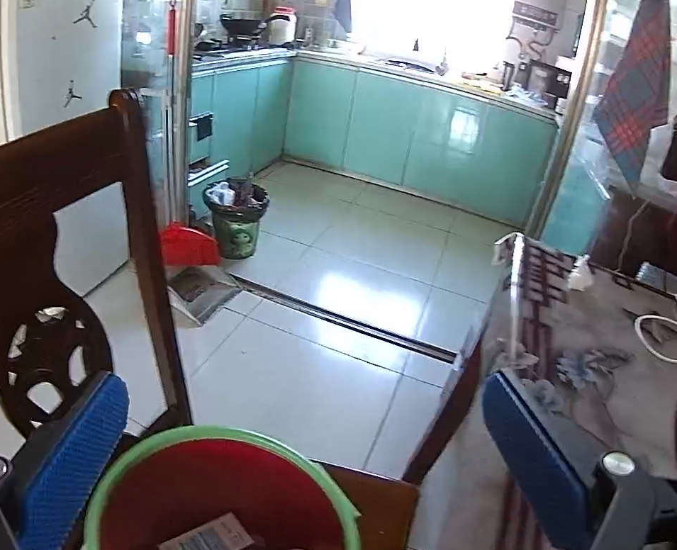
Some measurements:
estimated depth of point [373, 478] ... 65 cm
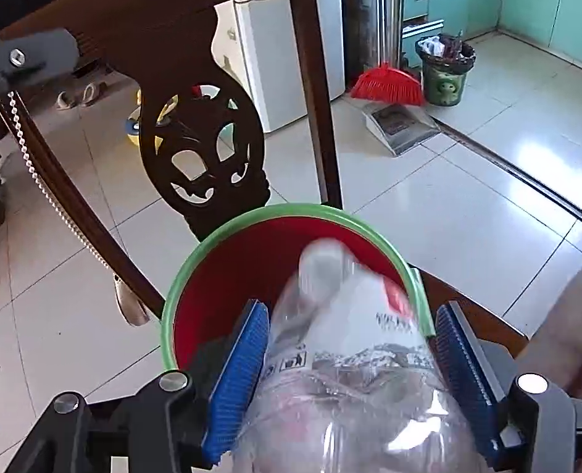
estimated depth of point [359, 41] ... 149 cm
